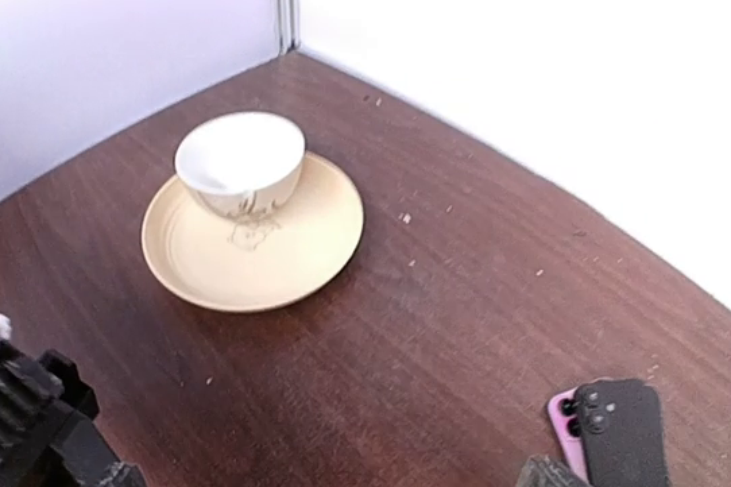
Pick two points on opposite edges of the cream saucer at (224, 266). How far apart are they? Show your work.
Real span ≈ 19.3 cm
Edge pixels: (144, 257), (363, 217)
Span in the image = √((363 - 144)² + (257 - 217)²) = 223 px
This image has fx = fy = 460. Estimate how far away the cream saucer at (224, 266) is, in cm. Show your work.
Depth = focal length × real span / span in the image = 460 × 19.3 / 223 = 39.8 cm
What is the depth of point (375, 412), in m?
0.315
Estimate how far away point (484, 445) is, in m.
0.295
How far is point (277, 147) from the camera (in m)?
0.430
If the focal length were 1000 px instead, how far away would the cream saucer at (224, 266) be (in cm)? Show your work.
Depth = focal length × real span / span in the image = 1000 × 19.3 / 223 = 86.5 cm
